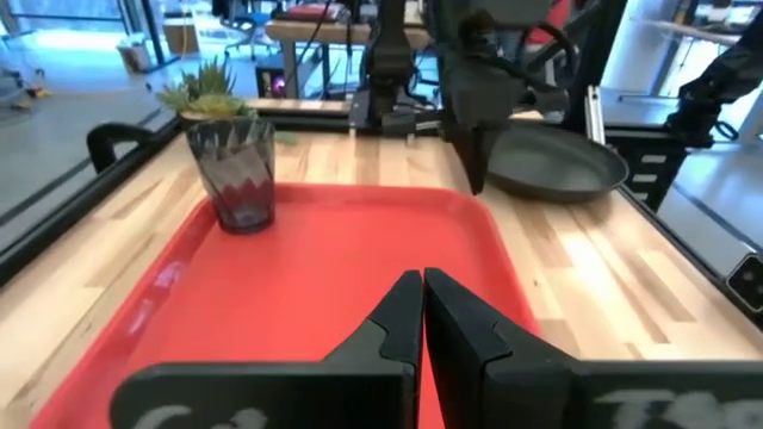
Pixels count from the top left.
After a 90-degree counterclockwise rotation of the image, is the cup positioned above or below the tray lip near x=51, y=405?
above
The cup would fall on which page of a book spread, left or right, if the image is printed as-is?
left
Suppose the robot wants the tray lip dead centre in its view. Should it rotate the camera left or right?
left
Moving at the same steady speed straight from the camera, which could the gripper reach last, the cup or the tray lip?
the cup
